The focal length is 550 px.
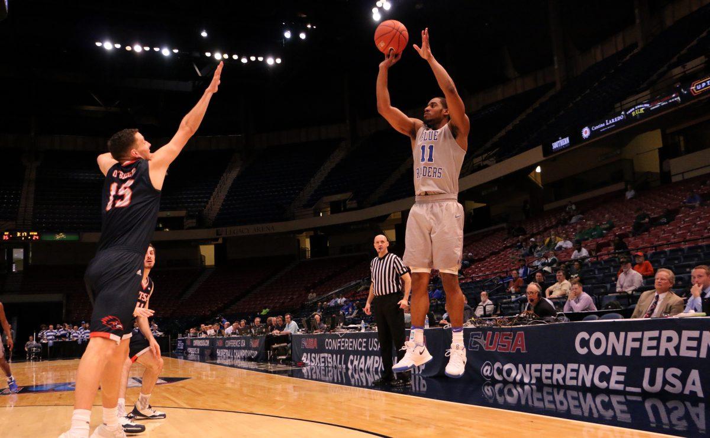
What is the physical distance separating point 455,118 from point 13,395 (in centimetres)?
759

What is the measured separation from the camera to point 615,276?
1117cm

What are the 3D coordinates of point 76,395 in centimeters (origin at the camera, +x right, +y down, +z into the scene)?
(-146, 93, 290)

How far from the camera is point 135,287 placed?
3.18 metres

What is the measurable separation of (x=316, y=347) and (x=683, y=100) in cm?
1172

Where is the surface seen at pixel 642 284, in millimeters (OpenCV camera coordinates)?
(5030, 1142, 9688)

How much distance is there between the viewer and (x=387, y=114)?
168 inches

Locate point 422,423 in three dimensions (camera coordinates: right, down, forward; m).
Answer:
(0.54, 1.63, 4.43)

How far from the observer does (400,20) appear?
23594 millimetres

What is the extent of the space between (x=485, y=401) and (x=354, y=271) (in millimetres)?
22027

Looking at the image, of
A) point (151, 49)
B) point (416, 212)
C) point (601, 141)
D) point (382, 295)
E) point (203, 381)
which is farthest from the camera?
point (151, 49)

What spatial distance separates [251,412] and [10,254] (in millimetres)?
31917

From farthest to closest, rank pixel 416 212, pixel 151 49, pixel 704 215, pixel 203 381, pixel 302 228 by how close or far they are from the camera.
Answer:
pixel 302 228
pixel 151 49
pixel 704 215
pixel 203 381
pixel 416 212

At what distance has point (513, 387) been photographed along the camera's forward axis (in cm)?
639

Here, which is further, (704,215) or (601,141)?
(601,141)

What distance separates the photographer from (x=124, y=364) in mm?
5379

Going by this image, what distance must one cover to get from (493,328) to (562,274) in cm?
388

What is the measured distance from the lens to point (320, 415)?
5.07 m

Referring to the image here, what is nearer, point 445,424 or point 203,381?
point 445,424

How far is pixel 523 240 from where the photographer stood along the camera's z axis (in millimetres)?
18922

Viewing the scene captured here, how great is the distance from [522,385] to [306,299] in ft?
65.7

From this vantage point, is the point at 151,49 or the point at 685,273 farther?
the point at 151,49

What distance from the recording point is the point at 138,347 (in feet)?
18.1
